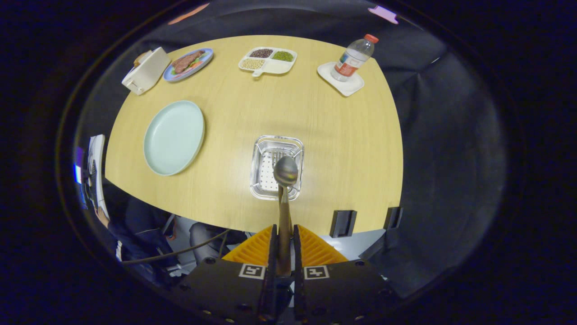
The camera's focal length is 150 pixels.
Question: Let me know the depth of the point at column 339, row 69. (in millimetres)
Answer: 295

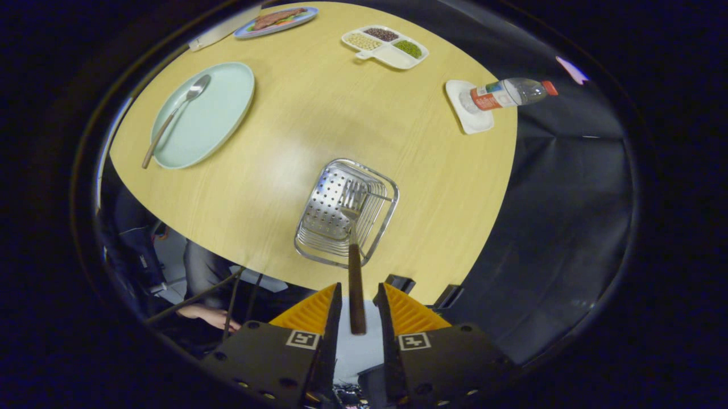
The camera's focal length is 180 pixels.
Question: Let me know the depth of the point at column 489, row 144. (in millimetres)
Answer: 335

